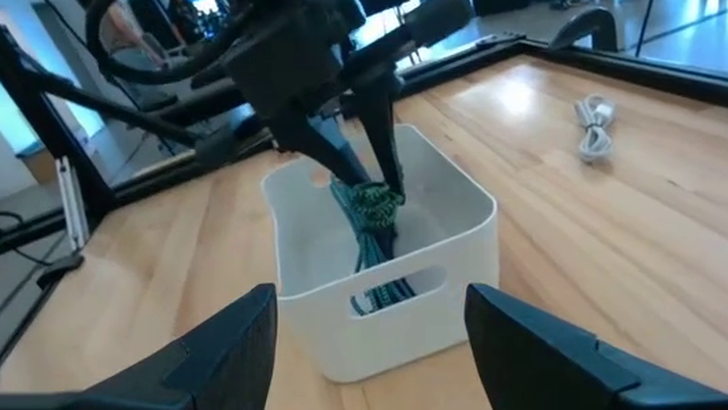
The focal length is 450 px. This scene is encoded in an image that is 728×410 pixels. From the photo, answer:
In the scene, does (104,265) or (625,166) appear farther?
(104,265)

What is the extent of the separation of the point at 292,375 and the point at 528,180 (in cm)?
27.6

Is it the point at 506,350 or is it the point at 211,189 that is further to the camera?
the point at 211,189

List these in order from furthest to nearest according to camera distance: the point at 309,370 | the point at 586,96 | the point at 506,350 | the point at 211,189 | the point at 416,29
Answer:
the point at 211,189 → the point at 586,96 → the point at 309,370 → the point at 416,29 → the point at 506,350

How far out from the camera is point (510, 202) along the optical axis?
0.40 m

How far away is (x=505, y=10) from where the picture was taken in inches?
184.89

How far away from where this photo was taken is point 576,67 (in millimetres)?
642

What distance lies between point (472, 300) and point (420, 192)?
313 mm

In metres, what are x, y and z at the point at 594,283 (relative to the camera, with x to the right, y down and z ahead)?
(0.149, 0.051, 0.294)

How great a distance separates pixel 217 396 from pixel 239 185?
0.61 metres

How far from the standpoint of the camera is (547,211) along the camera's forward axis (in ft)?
1.23

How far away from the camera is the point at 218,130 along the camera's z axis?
28.9cm

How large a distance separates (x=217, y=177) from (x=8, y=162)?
505.2 cm

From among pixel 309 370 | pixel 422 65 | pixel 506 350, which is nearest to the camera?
pixel 506 350

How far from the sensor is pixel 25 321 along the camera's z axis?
477 millimetres

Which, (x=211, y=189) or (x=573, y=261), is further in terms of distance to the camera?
(x=211, y=189)

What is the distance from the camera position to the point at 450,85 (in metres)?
0.74

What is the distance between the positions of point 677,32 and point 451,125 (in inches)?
133.41

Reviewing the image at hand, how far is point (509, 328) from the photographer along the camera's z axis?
0.281ft

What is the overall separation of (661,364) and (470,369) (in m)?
0.10

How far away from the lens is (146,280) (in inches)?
18.86

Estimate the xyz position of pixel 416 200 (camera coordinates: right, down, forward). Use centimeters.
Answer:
(4.8, -0.4, 42.5)

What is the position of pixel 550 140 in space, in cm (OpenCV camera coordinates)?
(19.4, -6.7, 47.8)
